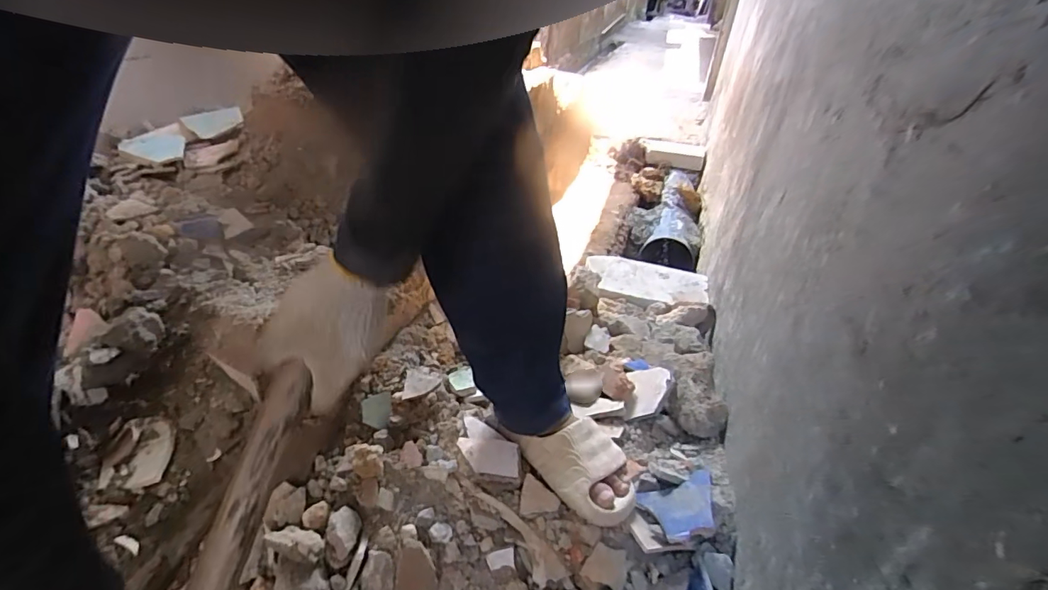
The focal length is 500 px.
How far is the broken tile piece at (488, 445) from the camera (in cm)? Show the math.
Edges: (458, 438), (519, 480)
Actual size ~ 11.2 cm
Size in the image = sqrt((519 - 458)**2 + (480 - 438)**2) = 74 px
Distance = focal length * actual size / size in the image = 500 * 11.2 / 74 = 75.7 cm
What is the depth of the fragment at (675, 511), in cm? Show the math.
Edges: (637, 505), (710, 476)
Actual size ~ 11.2 cm
Size in the image = sqrt((710 - 637)**2 + (505 - 476)**2) = 79 px
Distance = focal length * actual size / size in the image = 500 * 11.2 / 79 = 70.9 cm
